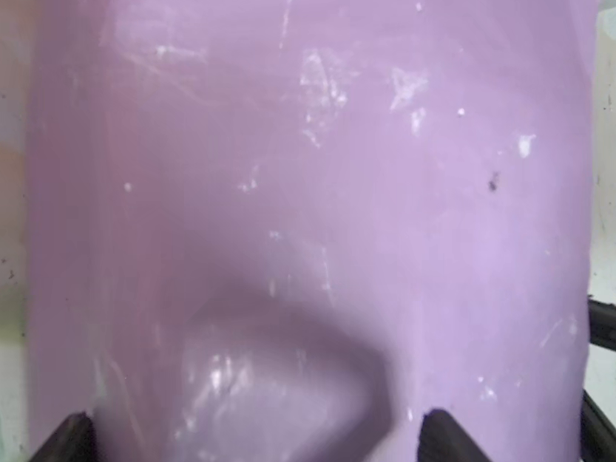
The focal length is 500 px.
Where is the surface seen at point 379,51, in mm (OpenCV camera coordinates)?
(12, -28, 81)

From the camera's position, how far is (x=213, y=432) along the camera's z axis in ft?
0.252

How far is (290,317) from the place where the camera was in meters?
0.081

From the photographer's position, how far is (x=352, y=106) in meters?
0.080

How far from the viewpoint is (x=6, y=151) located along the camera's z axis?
0.403ft

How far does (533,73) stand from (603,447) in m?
0.112

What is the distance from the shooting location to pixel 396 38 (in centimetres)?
8.3

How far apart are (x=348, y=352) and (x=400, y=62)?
0.047 metres

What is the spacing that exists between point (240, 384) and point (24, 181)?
3.46 inches

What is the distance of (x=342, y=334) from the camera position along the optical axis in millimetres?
87

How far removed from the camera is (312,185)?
7.9 cm

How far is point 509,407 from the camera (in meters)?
0.116

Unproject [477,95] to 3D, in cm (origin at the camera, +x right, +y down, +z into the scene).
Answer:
(3.2, -2.4, 9.5)

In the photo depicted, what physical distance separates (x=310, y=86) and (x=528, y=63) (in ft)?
0.181

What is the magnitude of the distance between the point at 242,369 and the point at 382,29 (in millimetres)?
55

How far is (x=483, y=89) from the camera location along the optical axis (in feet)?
0.315

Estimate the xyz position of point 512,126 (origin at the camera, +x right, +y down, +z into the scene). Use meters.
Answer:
(0.041, -0.021, 0.103)

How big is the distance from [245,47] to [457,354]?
2.72 inches
